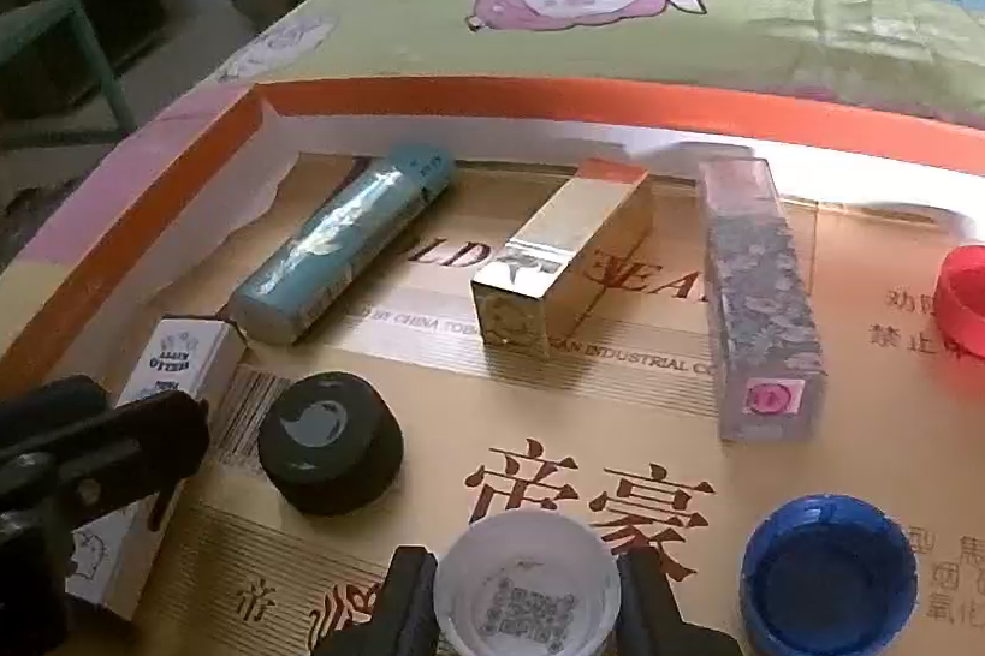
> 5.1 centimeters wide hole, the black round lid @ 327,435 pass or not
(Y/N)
Y.
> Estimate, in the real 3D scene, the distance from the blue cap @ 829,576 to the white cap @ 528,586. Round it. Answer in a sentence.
The segment joining the blue cap @ 829,576 and the white cap @ 528,586 has a length of 5 centimeters.
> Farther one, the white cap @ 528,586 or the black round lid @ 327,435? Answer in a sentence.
Comparing how far the white cap @ 528,586 and the black round lid @ 327,435 are from the camera, the farther is the black round lid.
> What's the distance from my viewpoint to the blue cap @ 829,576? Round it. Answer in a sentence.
The camera sees the blue cap @ 829,576 at a depth of 12 centimeters.
